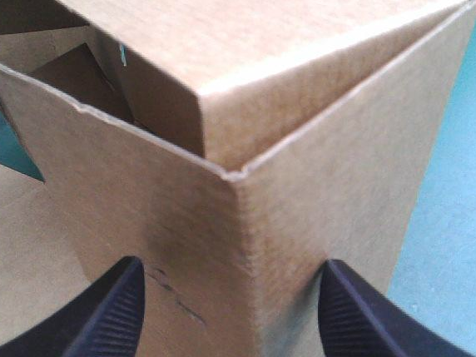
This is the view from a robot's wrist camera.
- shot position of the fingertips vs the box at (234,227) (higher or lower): lower
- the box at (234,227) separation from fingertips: 4 cm
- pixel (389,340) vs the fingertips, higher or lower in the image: lower
